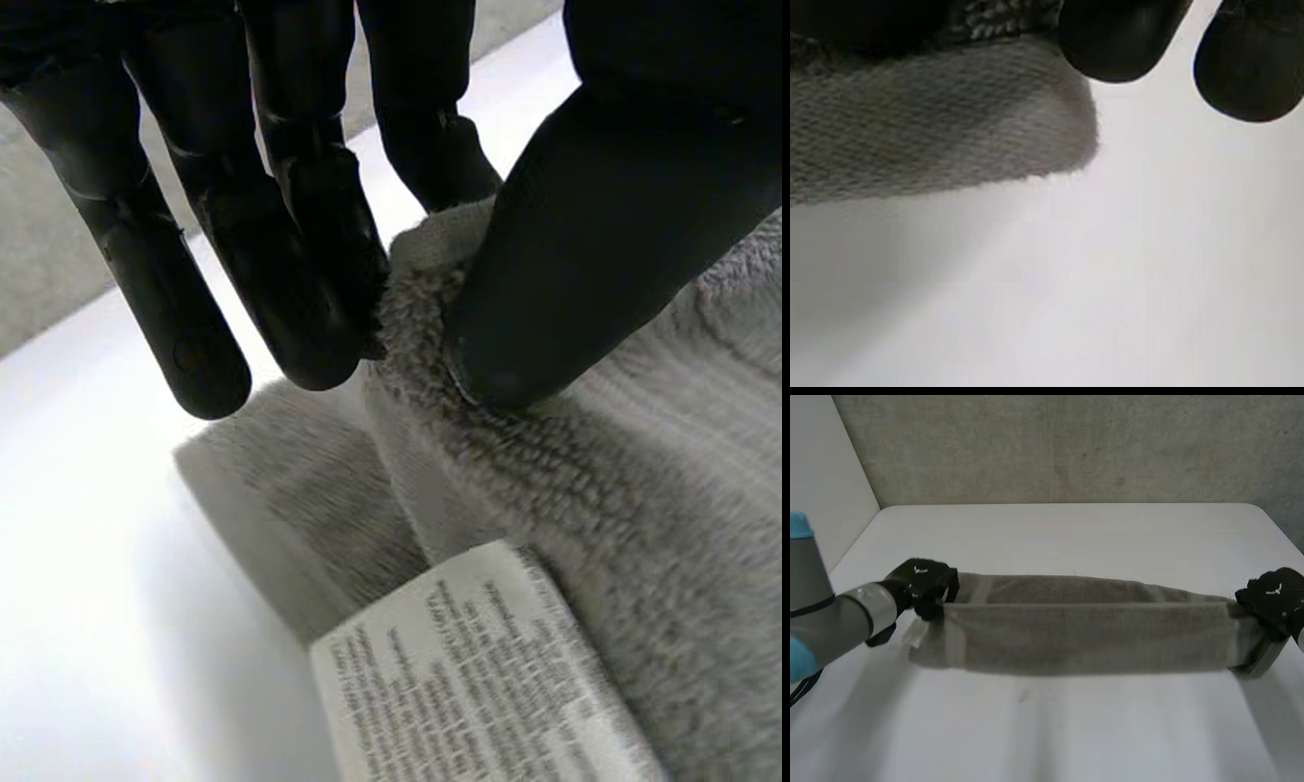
Based on this photo, what's the distance between the point at (1152,193) and the point at (981,214)?
A) 124 mm
B) 67 mm
A
Based on this photo, what's the distance between the point at (1103,368) and the point at (1181,307)?
A) 70 mm
B) 113 mm
A
Based on this photo, what's the distance between the point at (1185,218) and the point at (1156,193)?
A) 51 mm
B) 27 mm
B
Depth-wise, the point at (1181,307) or the point at (1103,368): which comes first?
A) the point at (1103,368)
B) the point at (1181,307)
A
which one is more distant the point at (1279,244) or the point at (1156,193)
A) the point at (1279,244)
B) the point at (1156,193)
A
Depth check: which is nearer the camera, the point at (981,214) or the point at (1185,218)?
A) the point at (981,214)
B) the point at (1185,218)
A
